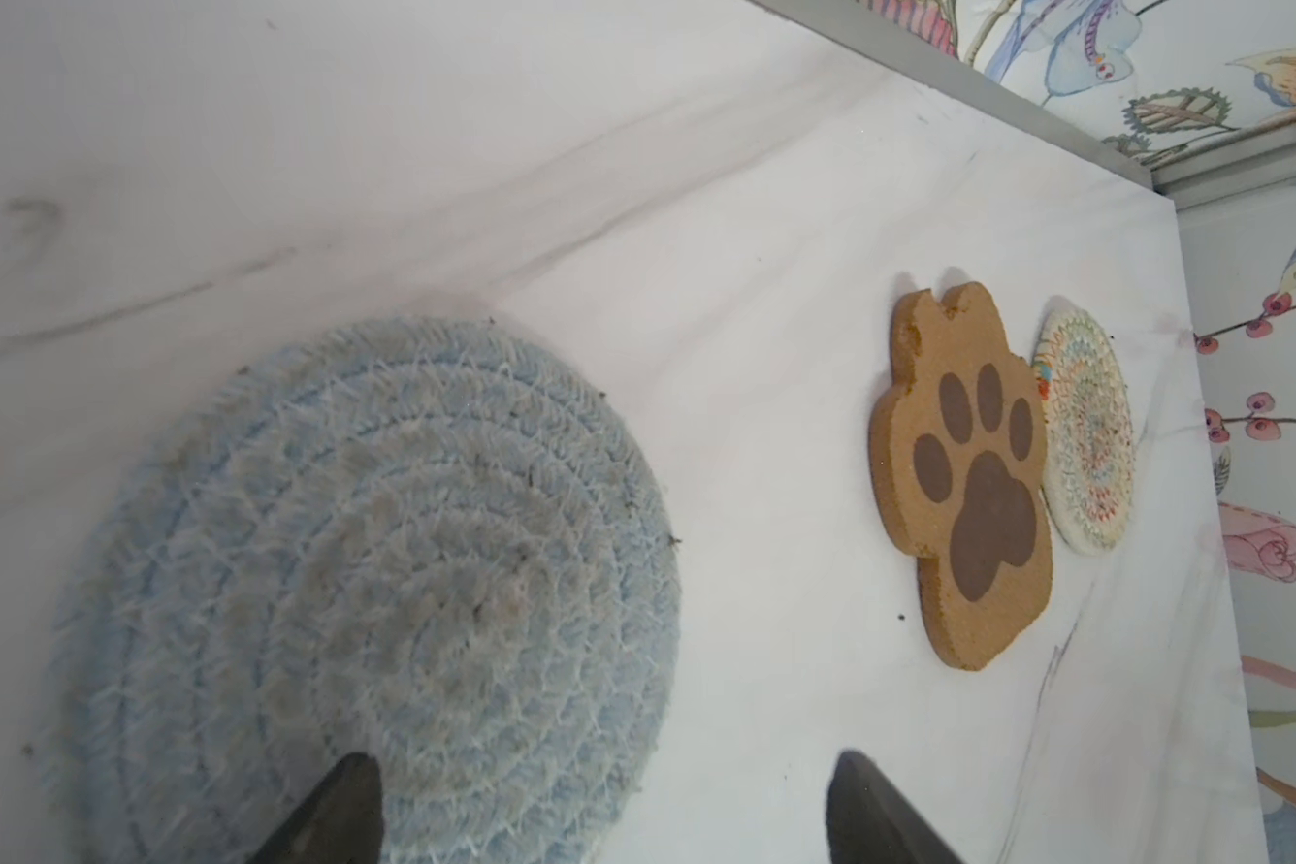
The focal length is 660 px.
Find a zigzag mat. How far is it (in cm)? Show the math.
Location: (1084, 432)
Edge pixels: (1072, 304), (1099, 552)
Size in the image = sqrt((1099 - 1072)^2 + (552 - 304)^2) = 249 px
Actual size: about 10.5 cm
Depth = focal length * actual size / size in the image = 660 * 10.5 / 249 = 27.8 cm
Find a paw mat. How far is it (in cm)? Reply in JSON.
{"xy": [965, 480], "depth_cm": 22.3}
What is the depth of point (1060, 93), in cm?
37.1
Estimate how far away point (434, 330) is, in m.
0.121
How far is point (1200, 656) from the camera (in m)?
0.383
